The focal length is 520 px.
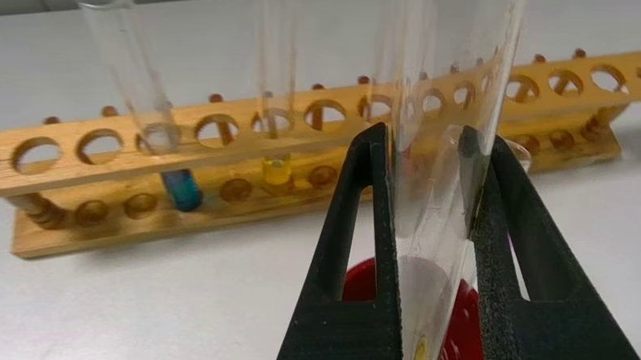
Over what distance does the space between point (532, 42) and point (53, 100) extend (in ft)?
1.284

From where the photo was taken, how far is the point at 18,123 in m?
0.399

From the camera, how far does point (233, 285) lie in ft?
1.104

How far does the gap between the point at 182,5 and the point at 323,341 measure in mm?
434

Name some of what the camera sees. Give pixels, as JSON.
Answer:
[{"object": "wooden rack", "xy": [597, 83]}]

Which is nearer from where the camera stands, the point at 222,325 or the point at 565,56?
the point at 222,325

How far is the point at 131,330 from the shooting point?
0.325 metres

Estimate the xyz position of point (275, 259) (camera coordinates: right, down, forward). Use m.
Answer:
(-0.028, 0.051, 0.345)

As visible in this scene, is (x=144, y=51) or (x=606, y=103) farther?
(x=606, y=103)

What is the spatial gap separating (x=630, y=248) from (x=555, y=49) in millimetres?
188

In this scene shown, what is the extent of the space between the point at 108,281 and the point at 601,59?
0.341 metres

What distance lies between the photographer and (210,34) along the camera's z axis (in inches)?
17.35

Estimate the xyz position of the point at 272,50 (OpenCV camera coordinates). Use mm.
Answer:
(-20, -56, 226)

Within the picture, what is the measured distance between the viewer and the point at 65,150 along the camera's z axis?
0.920 feet

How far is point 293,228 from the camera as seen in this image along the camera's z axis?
354mm

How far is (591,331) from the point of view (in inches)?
2.79

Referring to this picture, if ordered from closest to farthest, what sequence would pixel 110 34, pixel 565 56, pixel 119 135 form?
pixel 110 34 → pixel 119 135 → pixel 565 56

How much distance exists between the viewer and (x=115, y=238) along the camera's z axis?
13.38 inches
